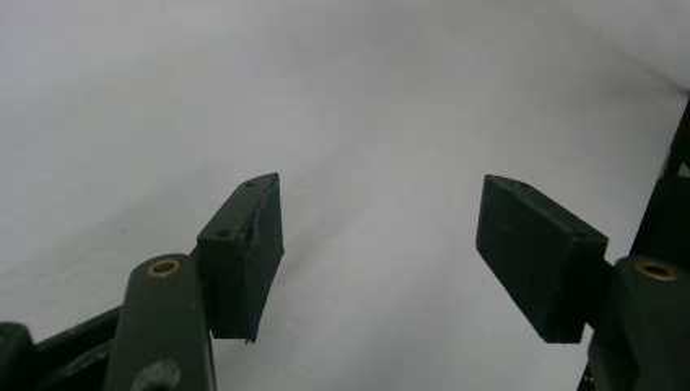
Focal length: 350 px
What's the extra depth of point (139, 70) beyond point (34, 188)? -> 2.8 centimetres
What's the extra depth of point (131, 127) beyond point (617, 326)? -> 8.0 centimetres
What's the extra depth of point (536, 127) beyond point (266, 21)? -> 3.7 centimetres
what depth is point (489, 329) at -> 16.0 centimetres
